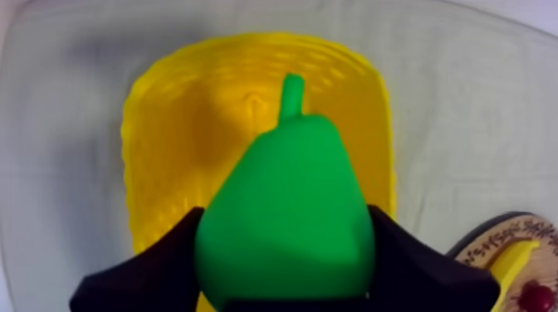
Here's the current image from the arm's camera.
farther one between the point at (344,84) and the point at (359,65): point at (344,84)
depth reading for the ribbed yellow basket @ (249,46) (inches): 8.3
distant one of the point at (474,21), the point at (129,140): point at (474,21)
